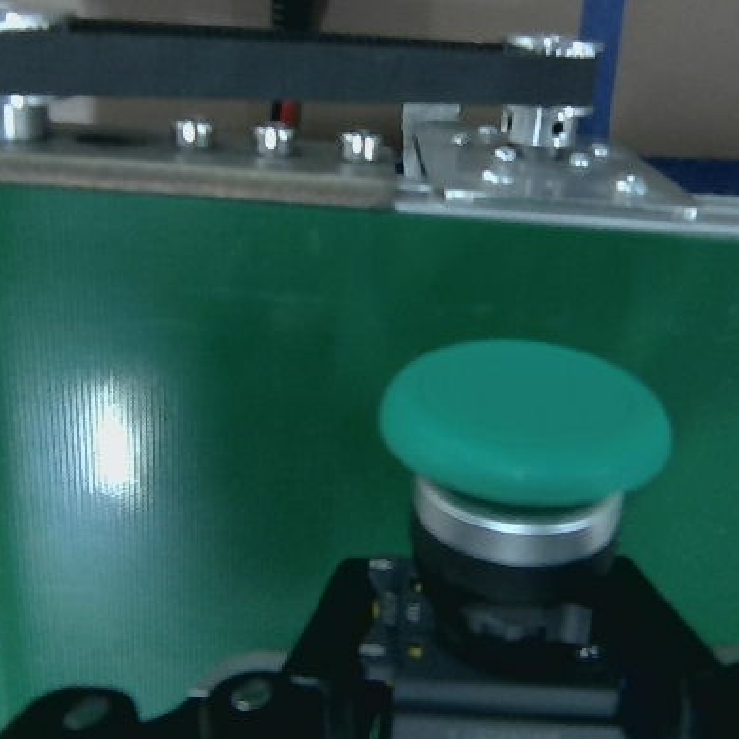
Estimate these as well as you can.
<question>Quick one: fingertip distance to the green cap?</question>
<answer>5.3 centimeters.</answer>
